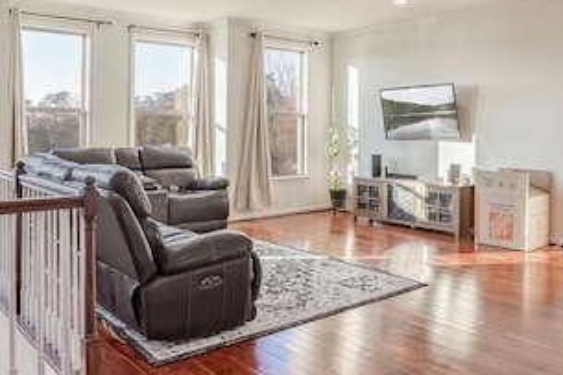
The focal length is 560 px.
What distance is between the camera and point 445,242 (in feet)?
20.9

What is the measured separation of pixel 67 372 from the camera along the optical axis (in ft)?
9.85

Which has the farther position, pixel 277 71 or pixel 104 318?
pixel 277 71

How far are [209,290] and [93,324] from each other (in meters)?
0.81

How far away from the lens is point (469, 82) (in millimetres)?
6813

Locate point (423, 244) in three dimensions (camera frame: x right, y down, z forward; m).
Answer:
(1.60, 0.62, 6.30)

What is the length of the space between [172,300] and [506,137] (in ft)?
15.2

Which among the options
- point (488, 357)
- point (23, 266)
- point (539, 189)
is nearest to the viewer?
point (488, 357)

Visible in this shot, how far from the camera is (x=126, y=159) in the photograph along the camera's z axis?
682 cm

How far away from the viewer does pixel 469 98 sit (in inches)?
269

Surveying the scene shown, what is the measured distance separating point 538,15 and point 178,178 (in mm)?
4651

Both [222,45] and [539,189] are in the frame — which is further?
[222,45]

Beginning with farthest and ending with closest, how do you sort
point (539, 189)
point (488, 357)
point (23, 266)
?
point (539, 189), point (23, 266), point (488, 357)

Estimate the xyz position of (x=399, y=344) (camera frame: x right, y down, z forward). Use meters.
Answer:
(0.73, 0.94, 3.51)

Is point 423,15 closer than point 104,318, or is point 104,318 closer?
point 104,318

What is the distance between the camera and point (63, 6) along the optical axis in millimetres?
6664

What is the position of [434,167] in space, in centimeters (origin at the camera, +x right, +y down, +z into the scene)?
(206, -29, 739)

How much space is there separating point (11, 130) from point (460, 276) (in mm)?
4867

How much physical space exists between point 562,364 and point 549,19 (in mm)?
4236

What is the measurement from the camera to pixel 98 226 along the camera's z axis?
3.75 metres

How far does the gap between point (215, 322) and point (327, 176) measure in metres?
5.38

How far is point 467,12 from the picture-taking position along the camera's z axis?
6710mm

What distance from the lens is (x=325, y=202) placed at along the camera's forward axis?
888cm
